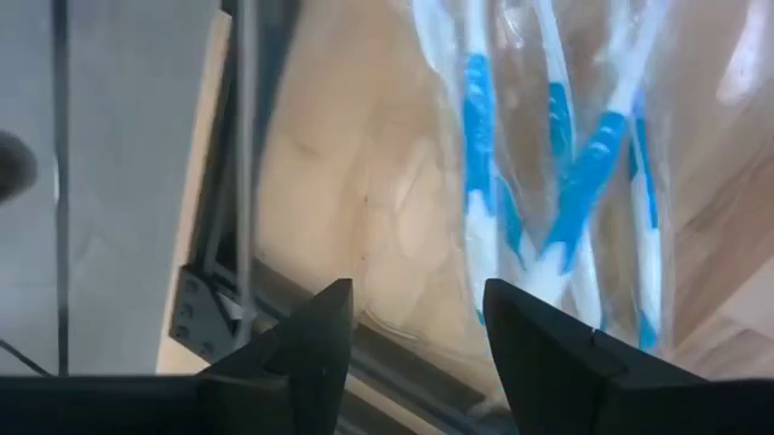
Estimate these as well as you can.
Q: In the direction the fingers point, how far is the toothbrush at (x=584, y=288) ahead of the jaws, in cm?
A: Approx. 5.6 cm.
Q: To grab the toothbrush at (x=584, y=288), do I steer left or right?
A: Right.
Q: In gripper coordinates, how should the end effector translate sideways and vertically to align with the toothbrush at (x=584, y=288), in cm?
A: Right: 7.6 cm / down: 3.2 cm.
